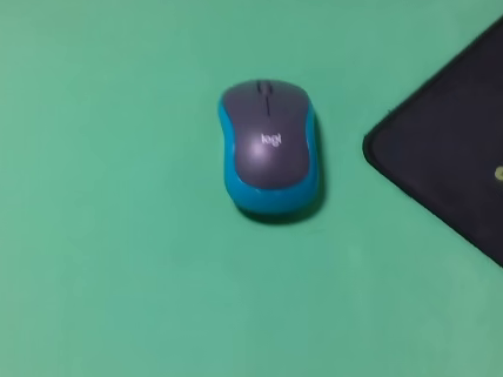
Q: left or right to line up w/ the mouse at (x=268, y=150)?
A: Right
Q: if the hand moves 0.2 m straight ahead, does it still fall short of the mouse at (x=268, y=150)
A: Yes
